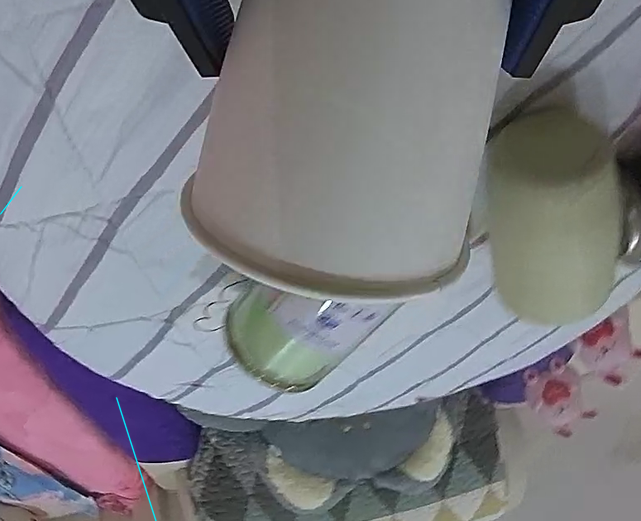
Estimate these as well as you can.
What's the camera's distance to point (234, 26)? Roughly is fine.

99 mm.

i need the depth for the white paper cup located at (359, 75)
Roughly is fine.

84 mm.

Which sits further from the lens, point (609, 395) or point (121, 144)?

Point (609, 395).

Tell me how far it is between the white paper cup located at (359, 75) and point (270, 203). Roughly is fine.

29 mm.

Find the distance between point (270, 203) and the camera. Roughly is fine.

95 mm.

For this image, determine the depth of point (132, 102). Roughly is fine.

190 mm.

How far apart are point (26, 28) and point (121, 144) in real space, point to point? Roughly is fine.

66 mm.

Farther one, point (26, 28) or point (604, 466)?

Point (604, 466).

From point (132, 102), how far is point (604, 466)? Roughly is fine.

1403 mm.

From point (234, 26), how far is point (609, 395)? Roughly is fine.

1519 mm.

